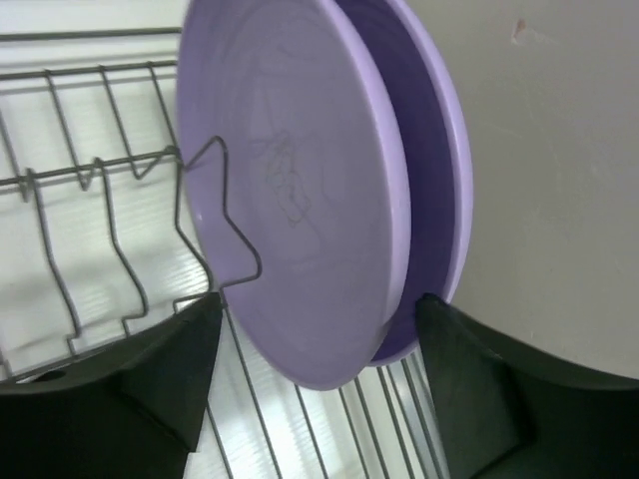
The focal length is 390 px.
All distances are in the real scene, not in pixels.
As the crow flies, the spot at (x=158, y=203) to the spot at (x=276, y=205) is 11.7 cm.
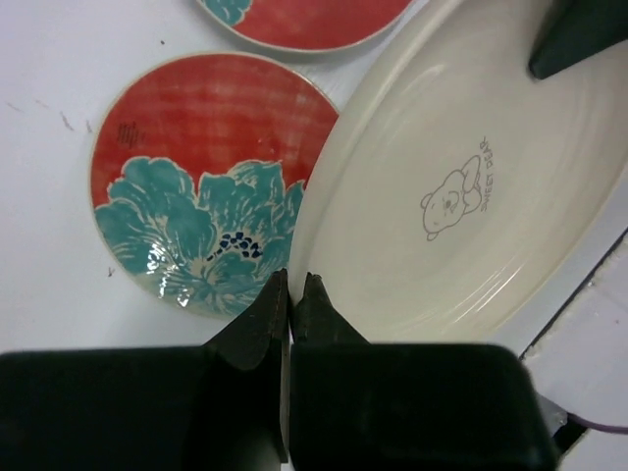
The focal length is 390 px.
As the crow flies, the spot at (x=421, y=271) to the spot at (x=34, y=222) is 31.9 cm.
